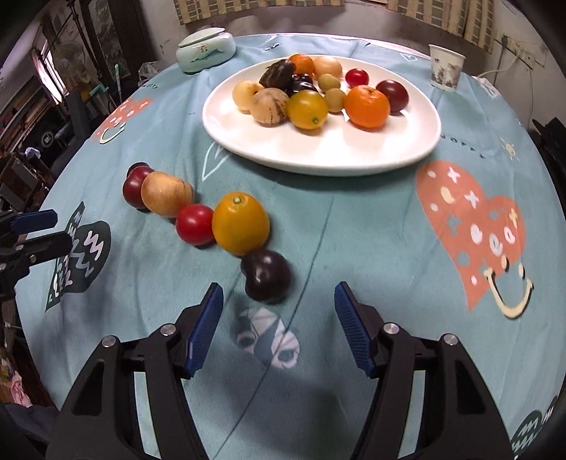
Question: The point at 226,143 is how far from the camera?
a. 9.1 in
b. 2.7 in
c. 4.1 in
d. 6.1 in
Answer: d. 6.1 in

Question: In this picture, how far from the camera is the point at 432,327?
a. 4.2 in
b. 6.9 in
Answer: a. 4.2 in

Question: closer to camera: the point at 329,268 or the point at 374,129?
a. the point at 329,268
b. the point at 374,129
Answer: a. the point at 329,268

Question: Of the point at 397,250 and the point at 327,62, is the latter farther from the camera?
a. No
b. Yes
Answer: b. Yes

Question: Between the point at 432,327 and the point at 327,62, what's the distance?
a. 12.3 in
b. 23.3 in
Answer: a. 12.3 in

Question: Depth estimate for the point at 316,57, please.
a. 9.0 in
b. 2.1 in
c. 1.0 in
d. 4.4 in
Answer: a. 9.0 in

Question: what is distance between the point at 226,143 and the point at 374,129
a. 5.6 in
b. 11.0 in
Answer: a. 5.6 in

